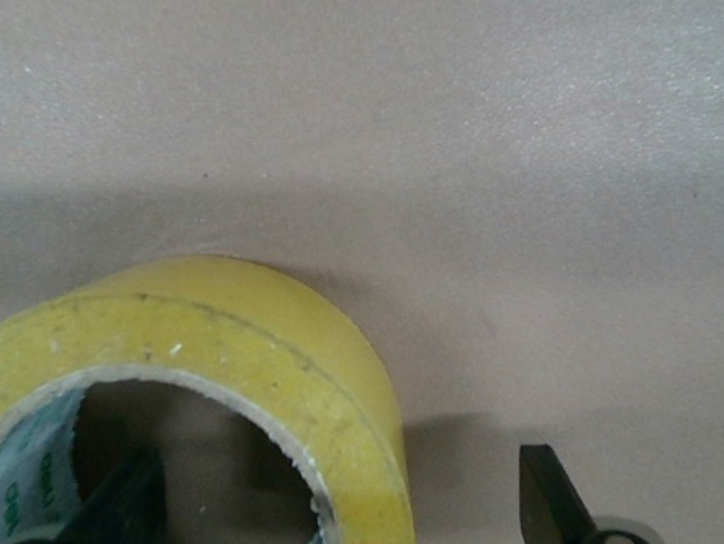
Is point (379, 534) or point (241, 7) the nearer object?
point (379, 534)

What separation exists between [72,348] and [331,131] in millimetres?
77

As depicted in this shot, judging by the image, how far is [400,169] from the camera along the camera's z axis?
6.19 inches

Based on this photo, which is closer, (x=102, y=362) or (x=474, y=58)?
(x=102, y=362)

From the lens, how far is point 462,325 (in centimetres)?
16.3

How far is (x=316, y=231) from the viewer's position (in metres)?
0.160

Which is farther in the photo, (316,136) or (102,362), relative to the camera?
(316,136)

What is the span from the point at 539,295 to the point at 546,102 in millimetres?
49

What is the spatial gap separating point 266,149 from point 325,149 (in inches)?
0.58

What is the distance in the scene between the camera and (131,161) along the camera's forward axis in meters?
0.159

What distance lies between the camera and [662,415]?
6.51 inches

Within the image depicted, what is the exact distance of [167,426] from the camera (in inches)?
6.70

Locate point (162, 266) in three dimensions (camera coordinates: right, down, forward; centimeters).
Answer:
(-4.6, -0.2, 14.9)

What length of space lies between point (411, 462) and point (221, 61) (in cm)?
11.4

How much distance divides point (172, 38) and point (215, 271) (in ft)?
0.195

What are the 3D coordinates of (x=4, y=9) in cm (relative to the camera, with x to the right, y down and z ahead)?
(-8.8, -6.5, 15.4)

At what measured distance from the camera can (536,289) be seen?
6.34 inches

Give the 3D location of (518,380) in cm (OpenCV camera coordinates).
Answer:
(4.1, 2.8, 16.5)

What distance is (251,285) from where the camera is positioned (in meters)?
0.140

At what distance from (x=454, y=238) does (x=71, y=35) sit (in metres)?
0.108

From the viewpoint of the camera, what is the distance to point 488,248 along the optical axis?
0.160 meters
